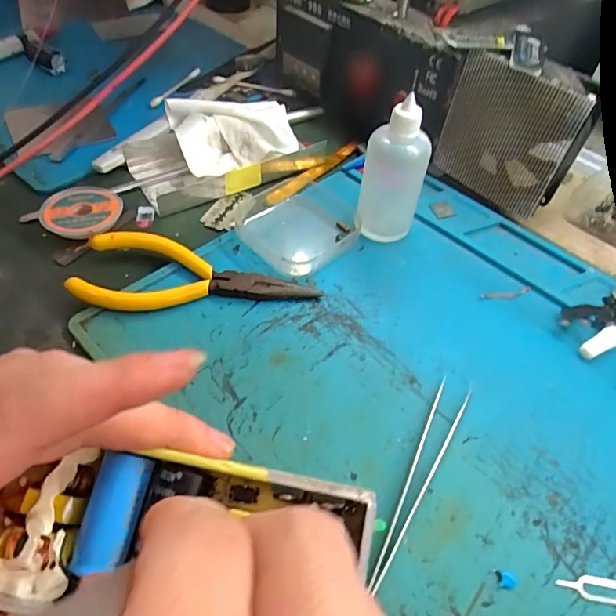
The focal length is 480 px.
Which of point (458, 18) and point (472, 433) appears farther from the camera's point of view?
point (458, 18)

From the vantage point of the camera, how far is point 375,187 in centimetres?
27.8

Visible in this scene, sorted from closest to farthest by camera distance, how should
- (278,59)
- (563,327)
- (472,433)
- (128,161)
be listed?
(472,433), (563,327), (128,161), (278,59)

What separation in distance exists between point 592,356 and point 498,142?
14.5 cm

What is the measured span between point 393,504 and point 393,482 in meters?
0.010

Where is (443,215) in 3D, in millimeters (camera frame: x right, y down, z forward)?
(89, -61, 315)

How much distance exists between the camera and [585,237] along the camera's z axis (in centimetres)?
32.2

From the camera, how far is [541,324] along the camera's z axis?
26.2 centimetres

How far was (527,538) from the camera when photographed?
0.192m

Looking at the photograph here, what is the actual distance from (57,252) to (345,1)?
24.4cm

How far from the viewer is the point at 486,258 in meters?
0.293

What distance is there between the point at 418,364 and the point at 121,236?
0.177 m

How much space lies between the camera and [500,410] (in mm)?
228

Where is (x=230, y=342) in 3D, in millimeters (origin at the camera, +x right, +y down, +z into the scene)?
(-39, 17, 246)

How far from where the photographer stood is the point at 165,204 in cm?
30.1

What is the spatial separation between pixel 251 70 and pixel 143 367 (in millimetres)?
339

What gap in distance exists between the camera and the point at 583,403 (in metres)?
0.234

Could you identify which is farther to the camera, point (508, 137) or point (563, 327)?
point (508, 137)

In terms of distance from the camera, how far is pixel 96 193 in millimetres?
297

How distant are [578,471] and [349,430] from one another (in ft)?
0.331

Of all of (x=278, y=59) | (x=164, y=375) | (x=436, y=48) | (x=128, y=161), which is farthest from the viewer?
(x=278, y=59)

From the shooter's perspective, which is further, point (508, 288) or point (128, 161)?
point (128, 161)

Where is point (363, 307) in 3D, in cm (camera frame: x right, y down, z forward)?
(3.0, 0.0, 26.5)
